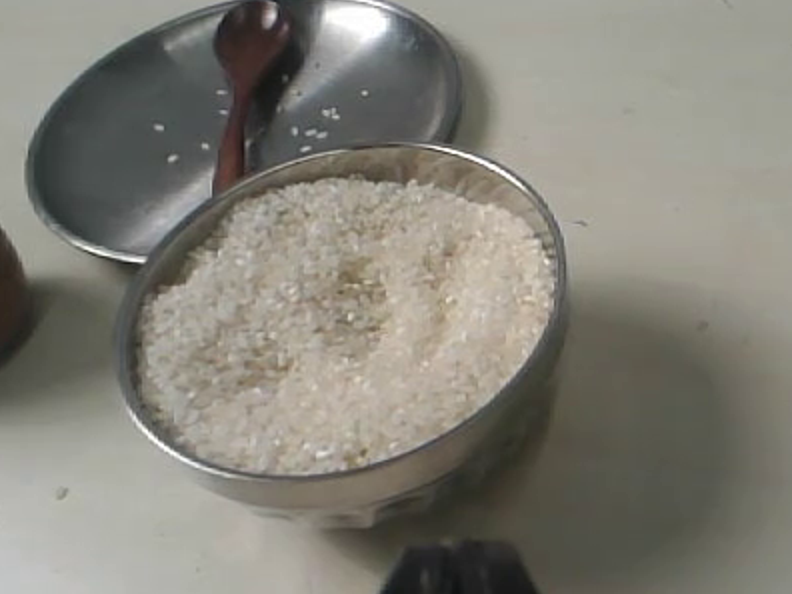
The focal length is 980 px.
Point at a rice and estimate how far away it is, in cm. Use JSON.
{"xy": [351, 319], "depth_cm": 31.4}
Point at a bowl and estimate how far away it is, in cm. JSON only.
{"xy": [409, 481], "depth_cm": 25.8}
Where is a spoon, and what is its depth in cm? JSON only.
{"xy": [253, 35], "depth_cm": 49.8}
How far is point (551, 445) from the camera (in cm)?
32.5
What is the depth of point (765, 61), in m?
0.44
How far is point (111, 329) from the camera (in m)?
0.40
